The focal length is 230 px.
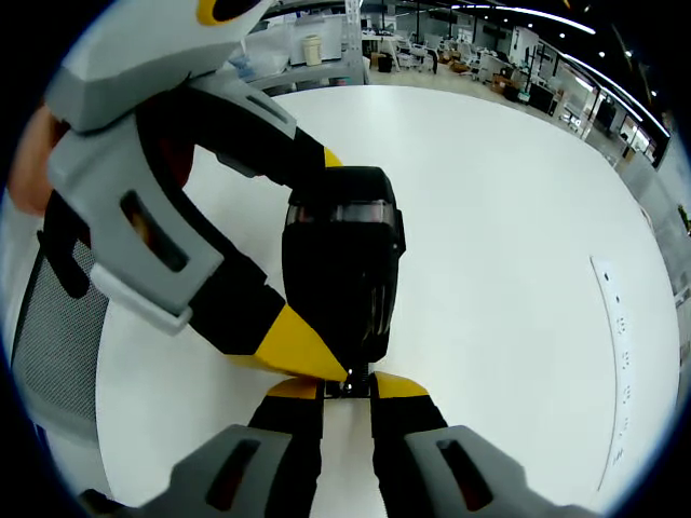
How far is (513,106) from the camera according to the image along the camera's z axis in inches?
87.09

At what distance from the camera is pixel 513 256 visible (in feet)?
0.526

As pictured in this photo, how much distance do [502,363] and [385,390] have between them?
0.323ft

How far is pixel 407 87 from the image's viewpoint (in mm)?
377

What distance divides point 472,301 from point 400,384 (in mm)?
92

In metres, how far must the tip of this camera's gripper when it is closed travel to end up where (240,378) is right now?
0.078

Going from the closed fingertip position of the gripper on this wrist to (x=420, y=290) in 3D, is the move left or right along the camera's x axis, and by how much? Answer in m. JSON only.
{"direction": "right", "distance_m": 0.045}

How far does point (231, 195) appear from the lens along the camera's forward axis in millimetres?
218

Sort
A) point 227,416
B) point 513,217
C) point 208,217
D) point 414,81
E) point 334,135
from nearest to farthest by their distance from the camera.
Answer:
point 227,416 → point 513,217 → point 208,217 → point 334,135 → point 414,81

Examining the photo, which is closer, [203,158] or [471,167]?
[471,167]

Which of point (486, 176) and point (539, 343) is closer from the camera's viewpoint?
point (539, 343)

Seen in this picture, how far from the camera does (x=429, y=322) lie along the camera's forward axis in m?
0.141

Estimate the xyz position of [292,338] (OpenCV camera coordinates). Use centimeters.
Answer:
(-1.8, 2.2, 6.6)

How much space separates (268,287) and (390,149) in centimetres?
23.7

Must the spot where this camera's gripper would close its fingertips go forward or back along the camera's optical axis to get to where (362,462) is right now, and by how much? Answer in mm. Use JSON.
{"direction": "back", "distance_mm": 26}

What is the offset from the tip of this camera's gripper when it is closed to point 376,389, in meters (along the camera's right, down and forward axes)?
(0.007, -0.010, -0.039)

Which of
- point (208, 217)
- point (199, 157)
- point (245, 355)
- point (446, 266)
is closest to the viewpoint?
point (245, 355)

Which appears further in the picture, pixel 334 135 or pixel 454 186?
pixel 334 135

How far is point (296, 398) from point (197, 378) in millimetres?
107

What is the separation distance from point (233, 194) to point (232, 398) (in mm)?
200

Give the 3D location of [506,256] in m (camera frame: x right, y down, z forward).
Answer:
(0.134, -0.009, 0.161)

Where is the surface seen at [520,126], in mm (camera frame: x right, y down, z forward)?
(355, -291, 303)

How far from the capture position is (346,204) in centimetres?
8.0

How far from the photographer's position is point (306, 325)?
72mm

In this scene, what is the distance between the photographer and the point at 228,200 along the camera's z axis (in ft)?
0.706

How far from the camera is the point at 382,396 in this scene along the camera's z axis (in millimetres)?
79

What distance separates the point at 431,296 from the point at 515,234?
4.45 inches
